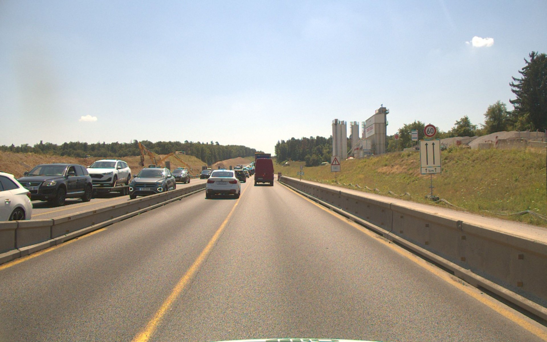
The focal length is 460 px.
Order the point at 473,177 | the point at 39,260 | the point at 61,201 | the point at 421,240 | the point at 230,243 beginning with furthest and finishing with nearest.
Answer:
the point at 473,177
the point at 61,201
the point at 230,243
the point at 421,240
the point at 39,260

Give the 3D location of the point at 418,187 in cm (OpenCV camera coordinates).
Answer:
(1127, 146, 3702)

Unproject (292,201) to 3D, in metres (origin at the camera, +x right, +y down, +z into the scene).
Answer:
(0.72, 1.61, 23.09)

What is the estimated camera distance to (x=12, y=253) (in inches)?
298

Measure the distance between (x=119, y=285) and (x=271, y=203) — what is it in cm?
1604

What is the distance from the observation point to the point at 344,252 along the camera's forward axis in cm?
878

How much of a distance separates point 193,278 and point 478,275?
394 centimetres

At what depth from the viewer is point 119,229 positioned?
11.6 m

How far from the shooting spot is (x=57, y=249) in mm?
8769

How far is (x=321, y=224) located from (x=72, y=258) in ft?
23.6

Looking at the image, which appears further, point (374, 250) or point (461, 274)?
point (374, 250)

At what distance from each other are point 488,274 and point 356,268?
6.31 feet

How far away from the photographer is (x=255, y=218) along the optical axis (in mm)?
14914

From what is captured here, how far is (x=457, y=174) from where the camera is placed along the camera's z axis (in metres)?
34.8

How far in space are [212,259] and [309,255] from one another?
1.74 meters

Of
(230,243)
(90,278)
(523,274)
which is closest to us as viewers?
(523,274)

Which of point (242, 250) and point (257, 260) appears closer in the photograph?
point (257, 260)

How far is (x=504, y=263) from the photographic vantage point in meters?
5.76

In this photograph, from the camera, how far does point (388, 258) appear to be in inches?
321

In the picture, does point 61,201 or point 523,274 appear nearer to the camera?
point 523,274

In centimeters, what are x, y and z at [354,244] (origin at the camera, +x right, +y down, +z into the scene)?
(160, 153, 961)

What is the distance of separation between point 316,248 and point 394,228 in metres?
2.33

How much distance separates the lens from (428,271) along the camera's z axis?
23.4 feet
